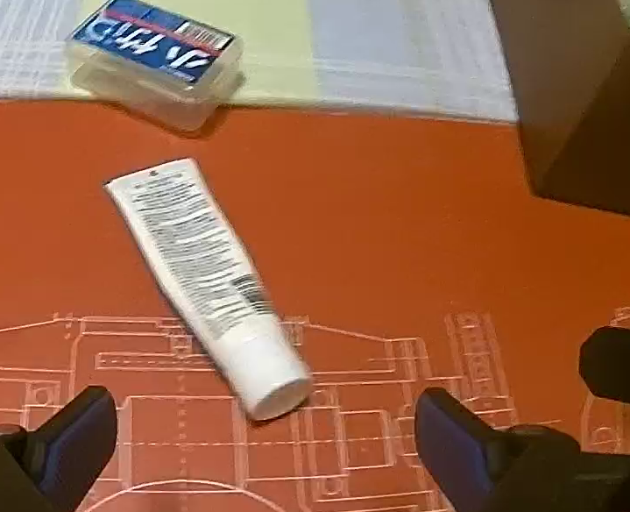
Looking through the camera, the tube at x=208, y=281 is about 269 mm away.
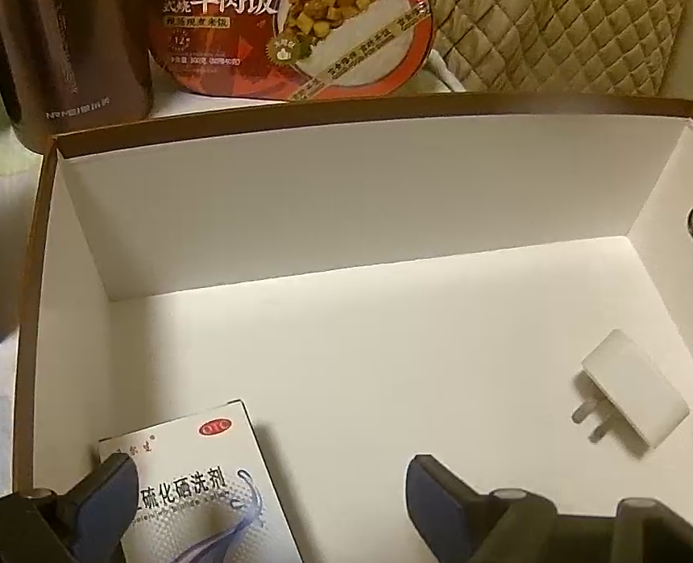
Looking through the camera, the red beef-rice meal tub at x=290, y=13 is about 393 mm away.
